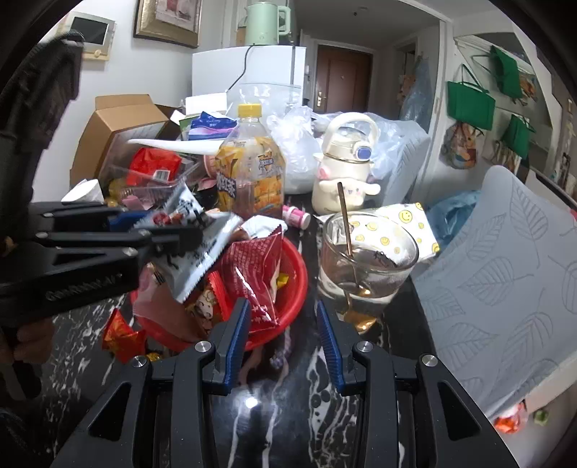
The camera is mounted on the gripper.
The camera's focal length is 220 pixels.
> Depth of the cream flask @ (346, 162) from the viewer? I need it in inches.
approx. 12.5 inches
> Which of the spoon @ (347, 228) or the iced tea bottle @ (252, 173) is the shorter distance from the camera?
the spoon
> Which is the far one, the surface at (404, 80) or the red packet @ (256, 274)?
the surface at (404, 80)
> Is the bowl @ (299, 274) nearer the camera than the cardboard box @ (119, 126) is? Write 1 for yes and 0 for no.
1
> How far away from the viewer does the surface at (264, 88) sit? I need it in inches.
approx. 19.4 inches
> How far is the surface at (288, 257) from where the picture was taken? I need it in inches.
approx. 9.3 inches
